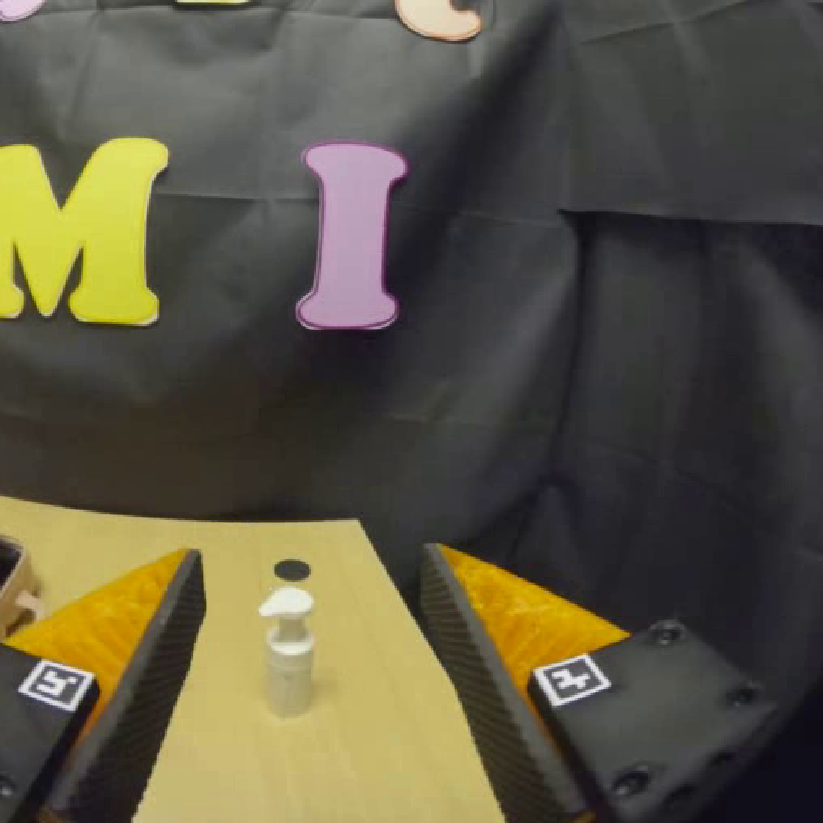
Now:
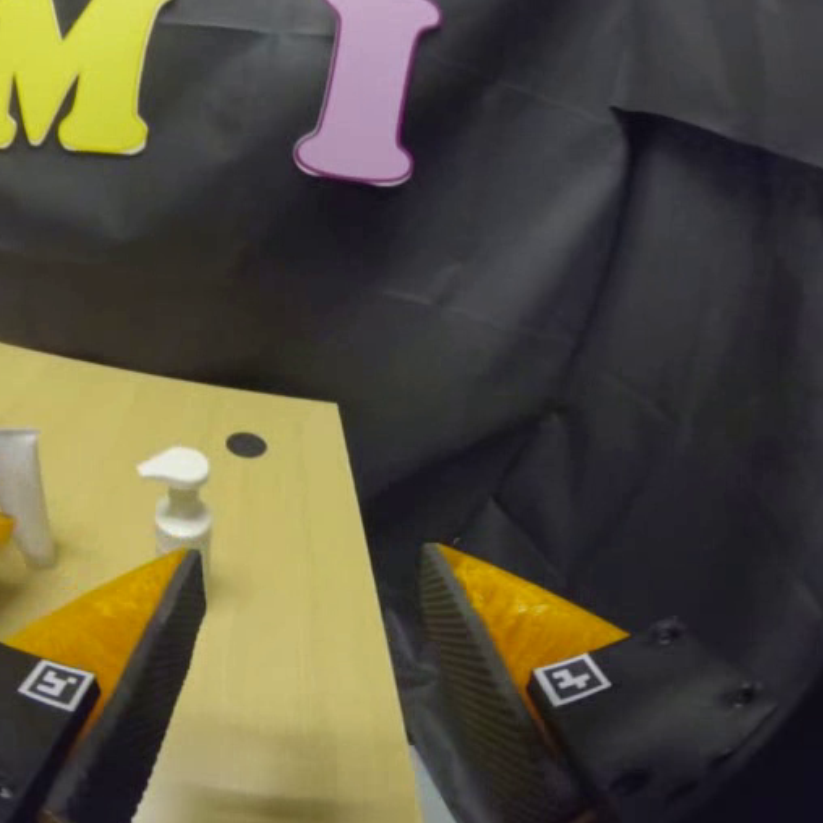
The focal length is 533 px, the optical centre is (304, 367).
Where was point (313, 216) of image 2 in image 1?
[315, 361]
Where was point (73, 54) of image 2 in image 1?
[74, 225]
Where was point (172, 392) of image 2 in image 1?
[211, 533]
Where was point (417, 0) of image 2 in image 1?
[385, 154]
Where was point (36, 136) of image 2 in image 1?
[46, 307]
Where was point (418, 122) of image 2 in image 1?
[398, 266]
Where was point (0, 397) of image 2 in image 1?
[51, 557]
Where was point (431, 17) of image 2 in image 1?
[399, 168]
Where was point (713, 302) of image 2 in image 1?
[675, 371]
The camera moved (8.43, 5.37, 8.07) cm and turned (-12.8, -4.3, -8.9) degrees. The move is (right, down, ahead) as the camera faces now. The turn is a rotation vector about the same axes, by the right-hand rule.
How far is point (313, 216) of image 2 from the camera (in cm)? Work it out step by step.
In image 1: (315, 361)
Lens distortion: too large to triangulate
Depth by eye ~ 71.1 cm
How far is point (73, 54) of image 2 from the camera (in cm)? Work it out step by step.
In image 1: (74, 225)
Lens distortion: too large to triangulate
Depth by eye ~ 57.9 cm
